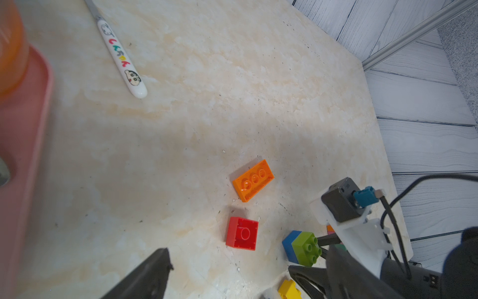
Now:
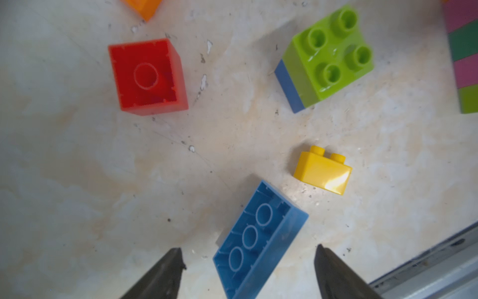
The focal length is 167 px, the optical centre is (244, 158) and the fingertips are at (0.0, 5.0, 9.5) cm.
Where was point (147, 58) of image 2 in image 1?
[248, 226]
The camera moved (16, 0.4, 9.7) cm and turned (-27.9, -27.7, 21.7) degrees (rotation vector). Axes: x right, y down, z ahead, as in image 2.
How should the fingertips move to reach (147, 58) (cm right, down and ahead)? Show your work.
Same point in image 1: (248, 226)
Lens distortion: small
With the camera's turn undone = (248, 226) rotated by (27.9, 27.7, -21.7) degrees = (346, 122)
Disparity in x = 346 - 147 = 199 px
Pixels from centre = 346 - 244 = 102 px
Depth = (focal length * move right - pixels from centre * move ahead) / disparity = (167 * 16 - 102 * 9.7) / 199 = (2672 - 989.4) / 199 = 1682.6 / 199 = 8.5 cm
Right of the camera ~ -4.9 cm
Down from the camera ~ -4.7 cm
Offset = (right, down, depth) - fingertips = (-4.9, -4.7, 8.5) - (0.0, 5.0, 9.5) = (-4.9, -9.7, -1.0) cm
If I closed now, would that point be between the fingertips? no
